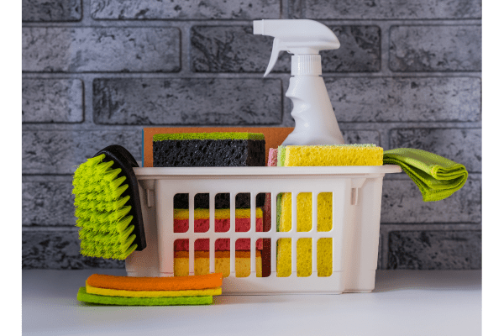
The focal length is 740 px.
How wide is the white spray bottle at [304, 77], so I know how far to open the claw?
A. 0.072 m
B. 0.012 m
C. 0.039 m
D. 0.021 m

A.

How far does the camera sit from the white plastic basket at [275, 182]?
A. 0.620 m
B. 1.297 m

A.

